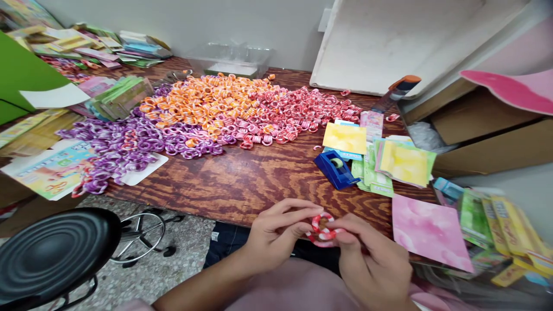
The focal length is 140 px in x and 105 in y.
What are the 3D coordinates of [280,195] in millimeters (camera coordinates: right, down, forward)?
(30, 156, 420)

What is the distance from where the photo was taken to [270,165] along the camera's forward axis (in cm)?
48.1

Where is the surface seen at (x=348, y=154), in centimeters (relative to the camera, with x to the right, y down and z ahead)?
(27.4, -1.2, 47.8)

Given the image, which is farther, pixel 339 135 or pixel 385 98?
pixel 385 98

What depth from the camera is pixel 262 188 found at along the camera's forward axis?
0.431 m

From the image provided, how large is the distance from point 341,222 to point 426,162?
1.745ft

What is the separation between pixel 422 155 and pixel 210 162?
29.26 inches

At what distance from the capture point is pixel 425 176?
0.430m

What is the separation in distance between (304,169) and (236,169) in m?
0.235

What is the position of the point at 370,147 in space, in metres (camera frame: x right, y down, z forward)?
(0.372, -0.051, 0.506)

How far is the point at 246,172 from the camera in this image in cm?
46.6

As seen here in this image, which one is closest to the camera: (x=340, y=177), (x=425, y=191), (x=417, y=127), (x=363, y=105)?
(x=340, y=177)

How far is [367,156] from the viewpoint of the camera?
1.572ft

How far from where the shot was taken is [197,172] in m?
0.457

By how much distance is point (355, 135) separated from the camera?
532mm

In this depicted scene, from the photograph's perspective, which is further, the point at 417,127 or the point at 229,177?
the point at 417,127

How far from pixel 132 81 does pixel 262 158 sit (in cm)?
64.0

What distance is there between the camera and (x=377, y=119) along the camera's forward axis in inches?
25.19

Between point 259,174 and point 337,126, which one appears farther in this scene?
point 337,126

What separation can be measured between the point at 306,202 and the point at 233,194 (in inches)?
10.97

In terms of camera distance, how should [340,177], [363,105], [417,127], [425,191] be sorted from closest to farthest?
[340,177], [425,191], [417,127], [363,105]

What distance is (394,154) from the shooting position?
47.1cm

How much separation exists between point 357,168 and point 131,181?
736mm
